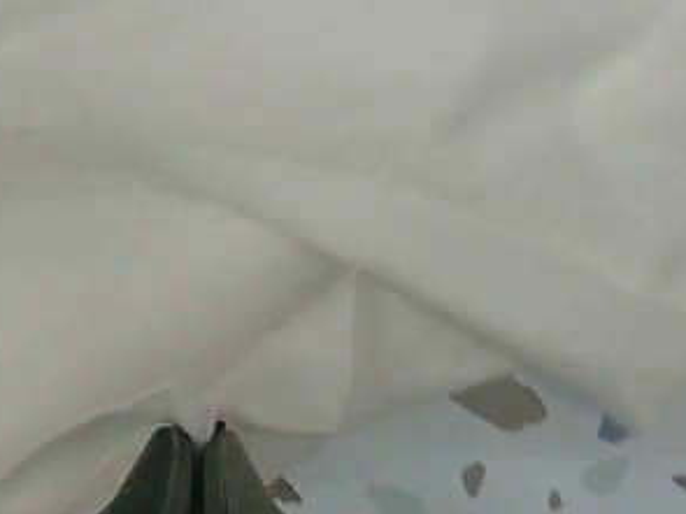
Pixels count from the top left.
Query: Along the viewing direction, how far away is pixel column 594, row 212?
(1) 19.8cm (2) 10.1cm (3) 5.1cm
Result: (1)
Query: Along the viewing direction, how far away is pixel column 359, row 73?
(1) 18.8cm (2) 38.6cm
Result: (1)
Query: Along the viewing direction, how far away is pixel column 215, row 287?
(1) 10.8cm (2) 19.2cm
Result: (2)
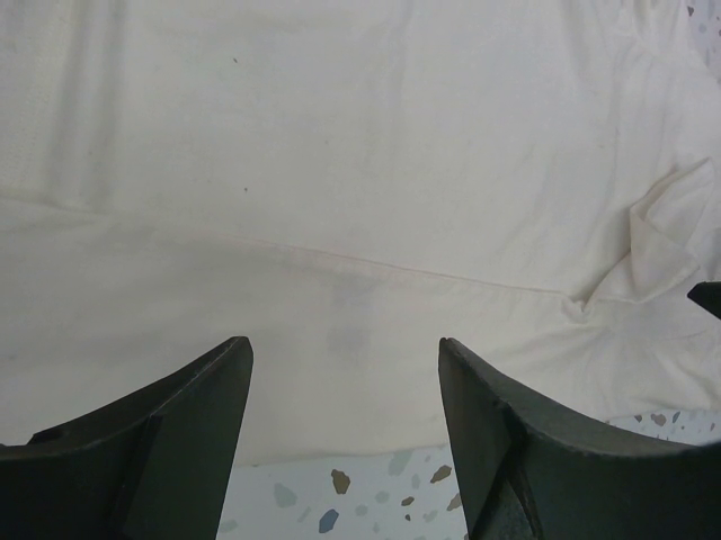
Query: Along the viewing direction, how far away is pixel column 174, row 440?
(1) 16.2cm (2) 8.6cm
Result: (2)
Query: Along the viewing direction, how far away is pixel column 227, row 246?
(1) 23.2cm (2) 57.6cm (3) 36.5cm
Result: (1)
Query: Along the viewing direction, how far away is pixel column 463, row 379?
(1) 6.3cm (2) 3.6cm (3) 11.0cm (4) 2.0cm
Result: (3)
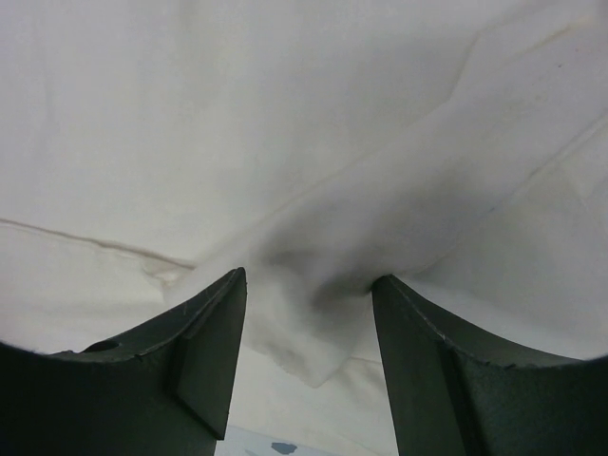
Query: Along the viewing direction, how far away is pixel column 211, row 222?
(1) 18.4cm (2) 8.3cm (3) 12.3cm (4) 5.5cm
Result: (1)
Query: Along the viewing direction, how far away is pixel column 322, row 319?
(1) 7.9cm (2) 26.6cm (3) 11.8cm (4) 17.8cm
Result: (4)
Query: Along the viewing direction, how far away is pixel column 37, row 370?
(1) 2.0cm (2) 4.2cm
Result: (2)
